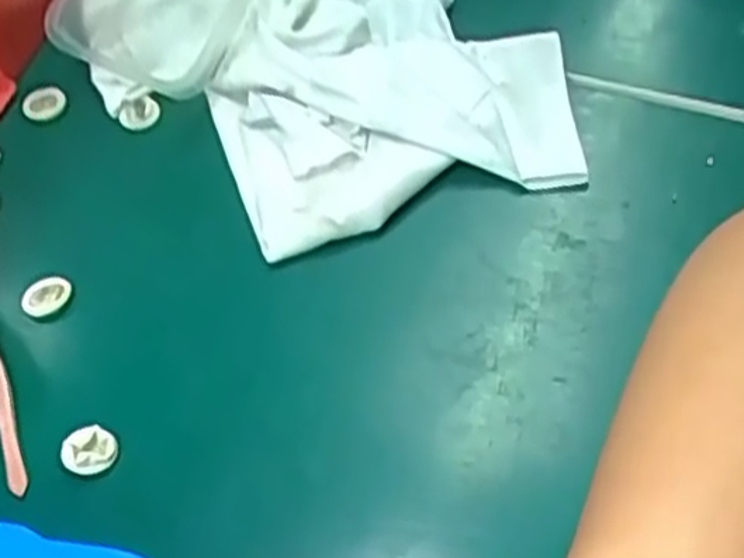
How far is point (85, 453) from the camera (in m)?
0.387
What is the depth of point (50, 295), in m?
0.428
